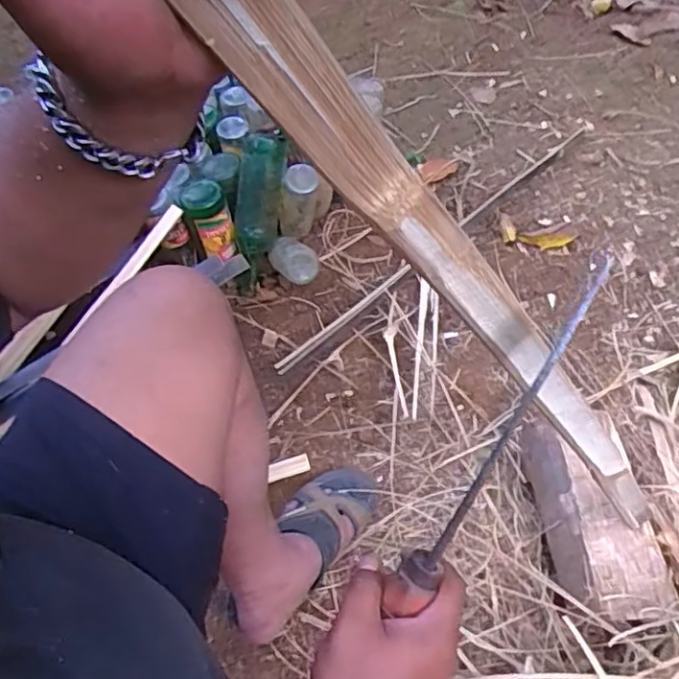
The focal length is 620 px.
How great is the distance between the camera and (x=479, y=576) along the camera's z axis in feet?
2.759

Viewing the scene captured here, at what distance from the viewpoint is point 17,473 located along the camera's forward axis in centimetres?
51.1

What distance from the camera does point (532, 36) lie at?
1.643 m

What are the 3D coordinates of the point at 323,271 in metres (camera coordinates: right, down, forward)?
(-0.028, -0.119, 1.101)

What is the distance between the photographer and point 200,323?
575 mm

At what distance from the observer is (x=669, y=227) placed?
122.4 cm

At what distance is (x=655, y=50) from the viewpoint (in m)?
1.585

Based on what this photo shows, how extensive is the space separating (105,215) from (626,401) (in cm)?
89.1

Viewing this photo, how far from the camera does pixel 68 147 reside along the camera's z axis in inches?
9.86

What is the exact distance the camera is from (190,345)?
563 millimetres

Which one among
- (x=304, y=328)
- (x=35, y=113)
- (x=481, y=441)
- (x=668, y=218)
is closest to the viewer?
(x=35, y=113)

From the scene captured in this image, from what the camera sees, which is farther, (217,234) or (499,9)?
(499,9)

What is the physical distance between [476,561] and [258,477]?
13.89 inches

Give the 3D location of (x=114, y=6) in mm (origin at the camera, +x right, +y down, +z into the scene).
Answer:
(-64, -95, 178)

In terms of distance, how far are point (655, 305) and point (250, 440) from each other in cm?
81.3

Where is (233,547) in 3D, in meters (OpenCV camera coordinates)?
(-0.121, 0.238, 0.716)

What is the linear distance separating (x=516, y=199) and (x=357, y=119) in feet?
3.571

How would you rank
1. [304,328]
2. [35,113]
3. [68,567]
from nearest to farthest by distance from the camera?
[35,113] → [68,567] → [304,328]

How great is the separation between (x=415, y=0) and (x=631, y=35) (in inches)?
22.90

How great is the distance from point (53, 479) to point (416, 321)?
704mm

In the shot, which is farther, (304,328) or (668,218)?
(668,218)

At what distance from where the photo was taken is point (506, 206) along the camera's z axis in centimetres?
125.0

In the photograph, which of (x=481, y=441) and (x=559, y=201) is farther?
(x=559, y=201)
